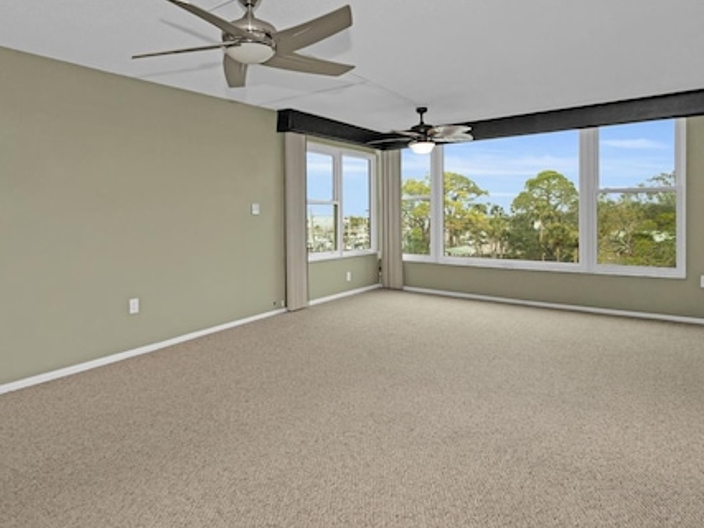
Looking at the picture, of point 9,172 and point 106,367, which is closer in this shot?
point 9,172

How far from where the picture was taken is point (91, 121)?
3620 millimetres

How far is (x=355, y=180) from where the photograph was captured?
736 centimetres

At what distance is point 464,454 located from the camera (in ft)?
8.50

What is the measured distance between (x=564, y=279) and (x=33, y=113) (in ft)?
20.0

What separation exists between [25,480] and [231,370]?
1712 mm

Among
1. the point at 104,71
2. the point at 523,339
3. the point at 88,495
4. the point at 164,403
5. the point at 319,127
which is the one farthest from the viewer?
the point at 319,127

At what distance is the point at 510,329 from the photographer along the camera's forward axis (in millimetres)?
5270

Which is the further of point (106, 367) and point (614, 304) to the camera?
point (614, 304)

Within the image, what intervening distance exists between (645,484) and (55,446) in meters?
2.97

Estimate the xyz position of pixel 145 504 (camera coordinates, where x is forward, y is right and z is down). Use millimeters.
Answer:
(2052, -914, 1051)

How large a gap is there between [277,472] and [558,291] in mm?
5118

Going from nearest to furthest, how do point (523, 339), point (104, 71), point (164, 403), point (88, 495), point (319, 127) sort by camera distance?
point (88, 495) < point (164, 403) < point (104, 71) < point (523, 339) < point (319, 127)

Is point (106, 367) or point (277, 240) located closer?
point (106, 367)

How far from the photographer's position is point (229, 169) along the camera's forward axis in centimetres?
497

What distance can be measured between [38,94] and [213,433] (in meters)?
2.79

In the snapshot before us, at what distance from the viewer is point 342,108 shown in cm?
542

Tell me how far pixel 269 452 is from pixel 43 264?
2.33m

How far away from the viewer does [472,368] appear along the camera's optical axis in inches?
156

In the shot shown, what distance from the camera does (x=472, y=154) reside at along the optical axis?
698 centimetres

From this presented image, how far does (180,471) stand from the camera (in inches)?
91.3

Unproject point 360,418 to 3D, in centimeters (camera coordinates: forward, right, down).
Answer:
(298, 3, 94)

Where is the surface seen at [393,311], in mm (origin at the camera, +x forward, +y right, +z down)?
(6124, 491, 581)
